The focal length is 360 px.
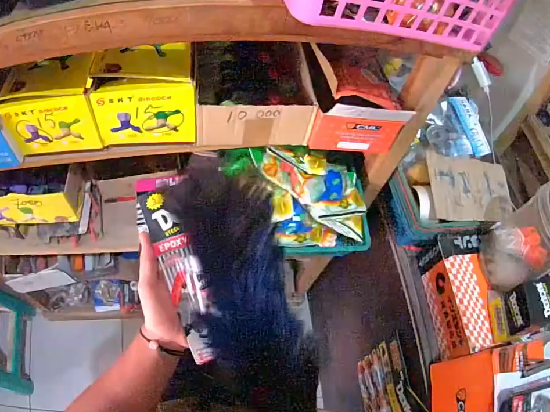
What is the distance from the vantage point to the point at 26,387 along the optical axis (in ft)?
3.279

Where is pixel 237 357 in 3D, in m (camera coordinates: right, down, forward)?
(-0.037, 0.158, 0.349)

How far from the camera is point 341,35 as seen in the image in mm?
398

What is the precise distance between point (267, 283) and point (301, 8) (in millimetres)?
273

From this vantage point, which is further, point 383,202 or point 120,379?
point 383,202

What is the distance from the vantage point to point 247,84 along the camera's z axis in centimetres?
61.9

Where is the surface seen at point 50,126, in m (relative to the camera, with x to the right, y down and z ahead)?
(-0.335, -0.125, 0.452)

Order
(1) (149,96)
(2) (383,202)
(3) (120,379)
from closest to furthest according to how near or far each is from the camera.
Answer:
(3) (120,379) → (1) (149,96) → (2) (383,202)

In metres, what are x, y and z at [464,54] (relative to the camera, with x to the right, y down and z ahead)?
(0.284, -0.223, 0.440)

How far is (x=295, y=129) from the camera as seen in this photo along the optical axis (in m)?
0.569

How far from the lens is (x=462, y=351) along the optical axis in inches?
22.04

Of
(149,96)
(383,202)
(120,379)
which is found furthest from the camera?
(383,202)

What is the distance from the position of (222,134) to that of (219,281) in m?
0.284

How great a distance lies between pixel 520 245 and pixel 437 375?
0.299 metres

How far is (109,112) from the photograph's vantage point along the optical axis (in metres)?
0.470

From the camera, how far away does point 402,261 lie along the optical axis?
28.82 inches

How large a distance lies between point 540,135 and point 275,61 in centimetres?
119.7

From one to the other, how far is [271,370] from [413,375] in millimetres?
459

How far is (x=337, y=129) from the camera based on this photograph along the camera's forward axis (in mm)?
563

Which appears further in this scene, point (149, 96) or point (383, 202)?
point (383, 202)

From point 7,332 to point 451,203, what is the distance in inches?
55.30

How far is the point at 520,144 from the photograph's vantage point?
4.256ft
